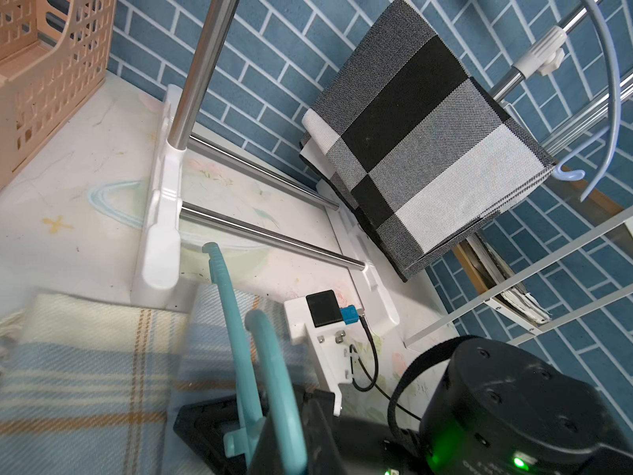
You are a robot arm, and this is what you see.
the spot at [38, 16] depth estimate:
34.3 centimeters
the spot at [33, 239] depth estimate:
21.4 centimeters
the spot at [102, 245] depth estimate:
25.0 centimeters
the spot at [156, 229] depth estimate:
25.2 centimeters
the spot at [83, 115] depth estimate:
33.6 centimeters
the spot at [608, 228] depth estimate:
35.4 centimeters
